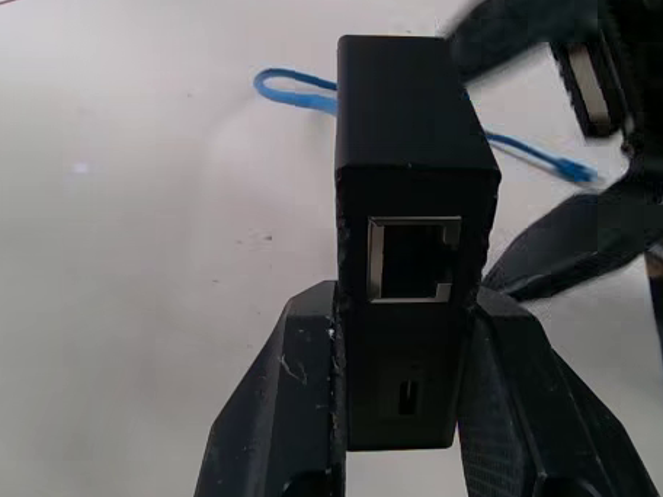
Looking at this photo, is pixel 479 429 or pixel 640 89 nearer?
pixel 479 429

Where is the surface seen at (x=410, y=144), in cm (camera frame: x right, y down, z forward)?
(1.1, -1.4, 7.6)

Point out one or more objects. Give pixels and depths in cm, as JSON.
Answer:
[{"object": "small black box", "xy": [407, 180], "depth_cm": 7.3}]

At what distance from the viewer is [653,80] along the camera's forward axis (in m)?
0.14

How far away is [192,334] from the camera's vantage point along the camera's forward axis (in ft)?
0.65

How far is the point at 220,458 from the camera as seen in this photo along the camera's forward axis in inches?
2.47

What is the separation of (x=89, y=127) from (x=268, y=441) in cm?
22.7

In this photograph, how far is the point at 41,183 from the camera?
22.1cm

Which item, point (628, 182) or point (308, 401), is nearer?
point (308, 401)

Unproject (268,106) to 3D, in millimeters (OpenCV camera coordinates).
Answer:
(-34, -76, 310)

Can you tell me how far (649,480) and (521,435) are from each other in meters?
0.01

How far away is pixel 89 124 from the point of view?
25.3 cm

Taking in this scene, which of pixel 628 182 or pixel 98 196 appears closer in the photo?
pixel 628 182

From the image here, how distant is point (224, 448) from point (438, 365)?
0.123ft

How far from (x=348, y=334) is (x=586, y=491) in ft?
0.12

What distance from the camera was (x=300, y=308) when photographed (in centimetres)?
8.4

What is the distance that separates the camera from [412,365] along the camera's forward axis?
8.8 centimetres

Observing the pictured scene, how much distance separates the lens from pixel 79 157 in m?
0.24
